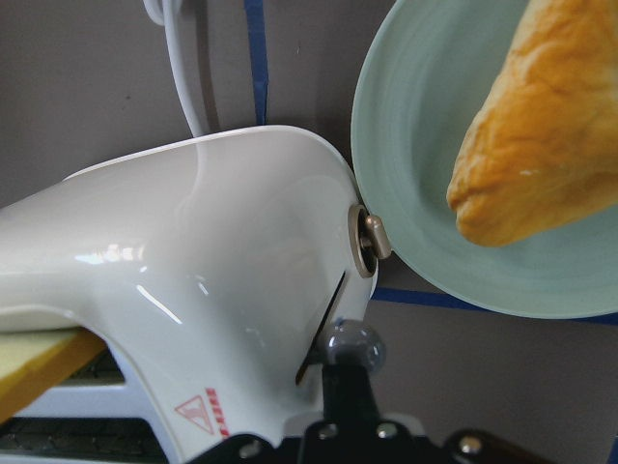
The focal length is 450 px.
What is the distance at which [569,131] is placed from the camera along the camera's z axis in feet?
0.602

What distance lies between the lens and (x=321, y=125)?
10.32 inches

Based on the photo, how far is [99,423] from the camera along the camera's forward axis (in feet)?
0.696

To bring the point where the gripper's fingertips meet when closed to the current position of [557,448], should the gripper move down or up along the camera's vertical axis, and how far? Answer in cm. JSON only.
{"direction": "down", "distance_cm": 9.4}

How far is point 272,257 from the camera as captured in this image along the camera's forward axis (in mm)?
162

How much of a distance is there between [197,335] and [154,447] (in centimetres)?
9.0

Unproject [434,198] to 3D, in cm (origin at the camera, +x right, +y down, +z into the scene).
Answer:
(6.9, -1.8, 25.7)

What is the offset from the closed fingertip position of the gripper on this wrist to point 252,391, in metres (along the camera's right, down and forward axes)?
(-0.030, -0.009, -0.021)

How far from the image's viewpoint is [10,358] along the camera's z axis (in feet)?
0.481

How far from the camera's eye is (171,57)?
256mm

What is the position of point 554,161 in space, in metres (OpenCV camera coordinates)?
(0.103, -0.029, 0.191)

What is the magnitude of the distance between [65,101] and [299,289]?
240 millimetres

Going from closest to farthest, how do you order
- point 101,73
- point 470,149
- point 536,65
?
point 536,65
point 470,149
point 101,73

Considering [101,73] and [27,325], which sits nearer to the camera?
[27,325]

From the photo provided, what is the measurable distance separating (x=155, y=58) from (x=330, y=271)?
0.178 metres

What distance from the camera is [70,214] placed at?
0.182 metres

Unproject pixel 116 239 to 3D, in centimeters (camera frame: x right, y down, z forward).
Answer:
(-6.5, 0.3, 14.5)

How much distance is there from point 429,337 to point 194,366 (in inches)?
7.99

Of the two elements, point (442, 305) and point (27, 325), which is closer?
point (27, 325)

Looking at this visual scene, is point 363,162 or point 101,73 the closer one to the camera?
point 363,162

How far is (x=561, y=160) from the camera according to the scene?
19.0cm

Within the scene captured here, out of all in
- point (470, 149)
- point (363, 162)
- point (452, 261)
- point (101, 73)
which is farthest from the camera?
point (101, 73)

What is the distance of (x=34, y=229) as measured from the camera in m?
0.175

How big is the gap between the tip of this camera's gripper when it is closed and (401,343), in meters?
0.161

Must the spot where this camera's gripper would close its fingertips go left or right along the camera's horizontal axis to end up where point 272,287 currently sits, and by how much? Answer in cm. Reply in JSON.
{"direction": "left", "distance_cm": 2.5}

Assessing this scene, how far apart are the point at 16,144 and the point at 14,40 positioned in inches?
3.02

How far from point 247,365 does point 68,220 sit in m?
0.094
